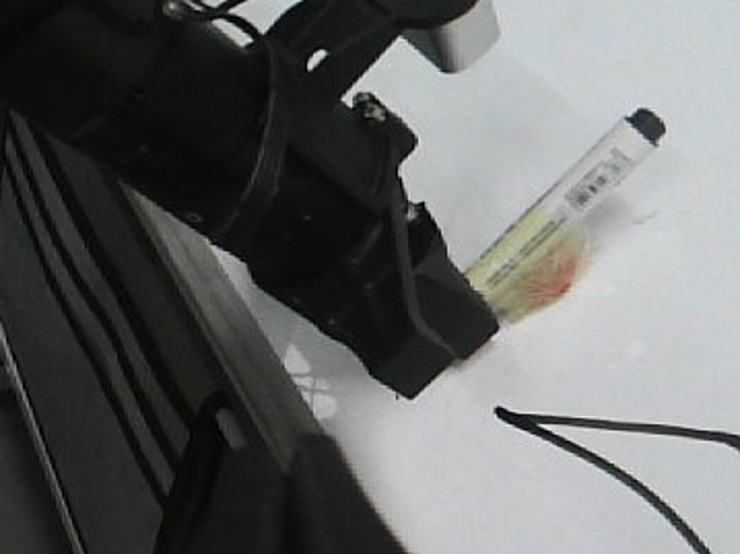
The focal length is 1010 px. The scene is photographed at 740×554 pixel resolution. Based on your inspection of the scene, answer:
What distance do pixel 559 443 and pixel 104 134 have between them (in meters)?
0.197

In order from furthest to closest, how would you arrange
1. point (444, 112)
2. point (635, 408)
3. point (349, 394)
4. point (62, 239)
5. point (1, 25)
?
point (62, 239) → point (444, 112) → point (349, 394) → point (635, 408) → point (1, 25)

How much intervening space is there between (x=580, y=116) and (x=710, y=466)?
0.512 feet

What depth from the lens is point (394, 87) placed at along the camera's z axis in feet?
1.561

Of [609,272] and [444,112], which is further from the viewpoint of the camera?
[444,112]

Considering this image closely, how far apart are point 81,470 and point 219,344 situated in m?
0.397

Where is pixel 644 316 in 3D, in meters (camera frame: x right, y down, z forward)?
(0.101, 0.014, 0.385)

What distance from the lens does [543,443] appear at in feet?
1.234

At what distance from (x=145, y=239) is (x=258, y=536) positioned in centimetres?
55.8

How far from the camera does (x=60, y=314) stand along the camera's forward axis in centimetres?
77.7

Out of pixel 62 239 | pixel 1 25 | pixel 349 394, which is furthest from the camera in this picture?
pixel 62 239

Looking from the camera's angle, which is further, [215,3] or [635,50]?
[215,3]

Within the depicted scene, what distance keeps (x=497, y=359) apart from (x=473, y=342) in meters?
0.027

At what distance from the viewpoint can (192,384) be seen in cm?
59.0

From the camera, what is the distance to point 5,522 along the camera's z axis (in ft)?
4.195

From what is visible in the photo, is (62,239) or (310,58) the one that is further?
(62,239)

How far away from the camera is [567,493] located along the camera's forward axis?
365mm

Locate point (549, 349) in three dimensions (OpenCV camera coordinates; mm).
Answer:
(68, 27, 392)

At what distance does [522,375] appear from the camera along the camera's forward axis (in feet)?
1.283

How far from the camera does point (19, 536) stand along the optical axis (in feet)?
4.159

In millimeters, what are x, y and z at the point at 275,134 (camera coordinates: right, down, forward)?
(-28, -41, 291)

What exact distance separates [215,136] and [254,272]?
5.7cm

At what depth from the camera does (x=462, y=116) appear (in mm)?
455
